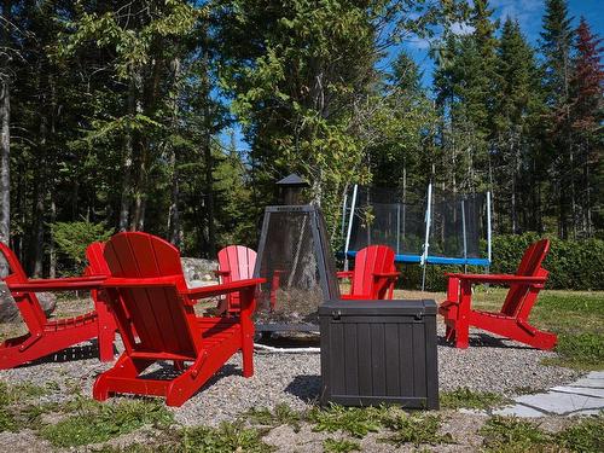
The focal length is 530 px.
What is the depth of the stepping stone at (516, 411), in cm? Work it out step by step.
Edge pixels: (493, 411), (546, 414)
True size ≈ 28.3 cm
Size in the image = √((546 - 493)² + (414 - 411)²) = 53 px
Depth = focal length · true size / size in the image = 530 · 28.3 / 53 = 283.0 cm
